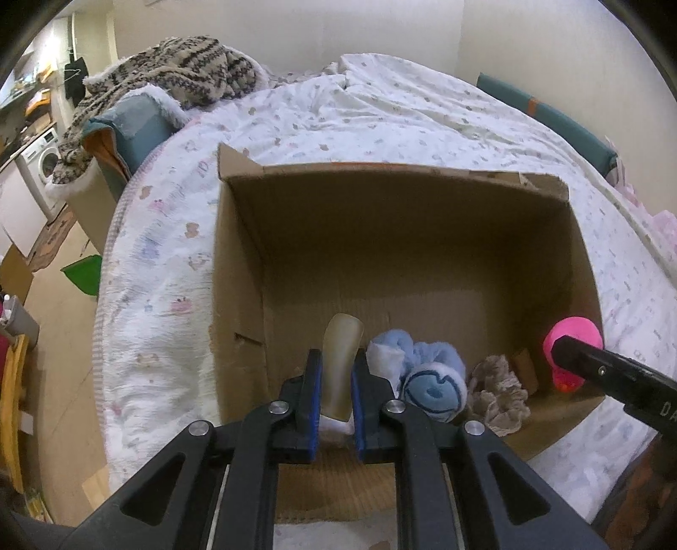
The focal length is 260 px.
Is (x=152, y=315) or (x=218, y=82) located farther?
(x=218, y=82)

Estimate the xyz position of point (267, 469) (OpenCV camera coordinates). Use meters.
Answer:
(-0.018, 0.047, 0.054)

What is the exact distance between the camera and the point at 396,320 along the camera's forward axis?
0.218 metres

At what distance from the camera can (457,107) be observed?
2.578 ft

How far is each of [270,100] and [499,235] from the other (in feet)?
2.417

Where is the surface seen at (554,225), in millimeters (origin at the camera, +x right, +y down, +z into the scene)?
(211, -61, 181)

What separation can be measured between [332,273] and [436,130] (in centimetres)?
61.6

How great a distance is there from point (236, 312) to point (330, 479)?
11.8cm

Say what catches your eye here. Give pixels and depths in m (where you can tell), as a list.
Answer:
- white printed quilt (169, 254): 0.264 m
- beige scrunchie (499, 398): 0.162 m
- pale beige rubbery strip (343, 334): 0.119 m
- open cardboard box (381, 237): 0.218 m
- blue plush toy (432, 381): 0.151 m
- green dustpan (85, 275)

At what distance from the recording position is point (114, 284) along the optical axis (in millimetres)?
215

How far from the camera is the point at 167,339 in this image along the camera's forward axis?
210mm

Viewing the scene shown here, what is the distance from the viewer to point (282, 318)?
8.33 inches

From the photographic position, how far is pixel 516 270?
9.52 inches

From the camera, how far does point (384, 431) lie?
0.071 meters

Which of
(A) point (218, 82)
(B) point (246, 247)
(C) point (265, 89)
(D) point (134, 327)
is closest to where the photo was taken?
(B) point (246, 247)

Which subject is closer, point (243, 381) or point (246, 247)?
point (243, 381)

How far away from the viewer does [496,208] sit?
0.174 metres

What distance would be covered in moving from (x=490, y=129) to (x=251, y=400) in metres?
0.932
